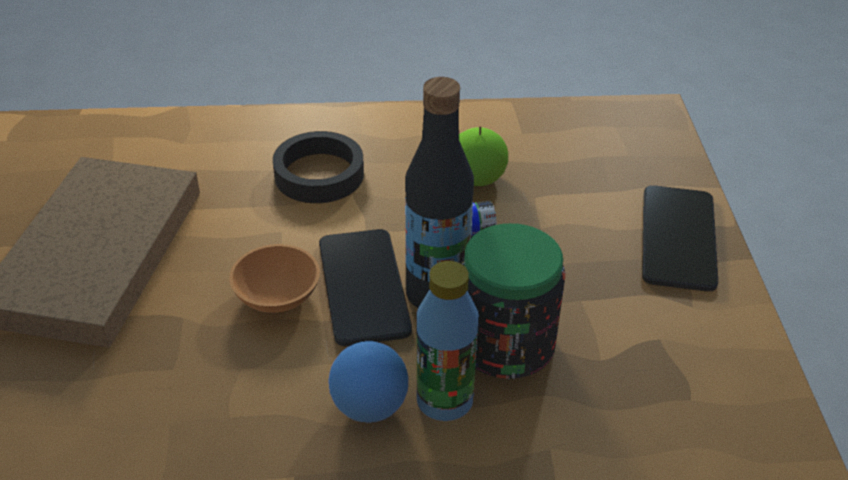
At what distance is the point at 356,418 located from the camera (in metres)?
0.823

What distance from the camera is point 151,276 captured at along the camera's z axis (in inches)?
38.54

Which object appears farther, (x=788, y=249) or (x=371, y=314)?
(x=788, y=249)

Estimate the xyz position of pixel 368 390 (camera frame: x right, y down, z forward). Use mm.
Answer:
(-44, 120, 805)

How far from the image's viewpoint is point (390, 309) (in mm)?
937

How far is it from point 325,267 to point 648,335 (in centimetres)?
31.3

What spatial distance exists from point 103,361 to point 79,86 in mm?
1759

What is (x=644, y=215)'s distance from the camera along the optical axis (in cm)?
104.3

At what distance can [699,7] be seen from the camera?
9.232ft

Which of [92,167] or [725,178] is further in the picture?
[725,178]

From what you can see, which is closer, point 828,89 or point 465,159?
point 465,159

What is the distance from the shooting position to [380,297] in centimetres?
94.8

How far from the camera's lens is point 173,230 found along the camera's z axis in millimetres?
1016

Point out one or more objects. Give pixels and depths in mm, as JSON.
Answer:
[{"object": "bottle", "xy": [446, 344], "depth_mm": 788}, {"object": "phone", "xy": [679, 239], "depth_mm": 1014}]

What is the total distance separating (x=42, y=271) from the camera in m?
0.940

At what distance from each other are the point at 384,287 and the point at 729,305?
32.8cm

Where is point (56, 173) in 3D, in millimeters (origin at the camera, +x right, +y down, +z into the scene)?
(-401, -73, 1099)

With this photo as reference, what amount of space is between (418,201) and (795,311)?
4.251 feet
